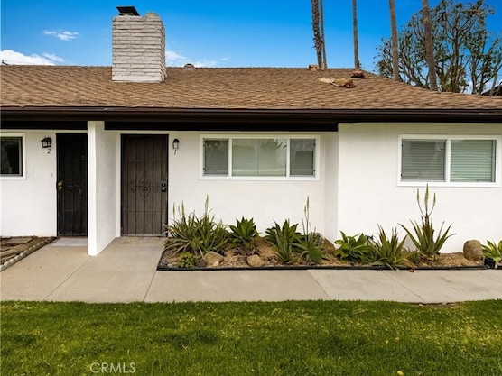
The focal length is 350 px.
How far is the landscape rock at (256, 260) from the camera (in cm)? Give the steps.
Edges: (246, 260), (264, 260)
True span ≈ 30.0 cm
Span in the image = 264 - 246 = 18 px
Depth = focal length * true span / span in the image = 350 * 30.0 / 18 = 583.3 cm
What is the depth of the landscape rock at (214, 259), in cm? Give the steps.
Edges: (202, 258), (224, 258)
True span ≈ 37.2 cm
Span in the image = 224 - 202 = 22 px
Depth = focal length * true span / span in the image = 350 * 37.2 / 22 = 591.8 cm
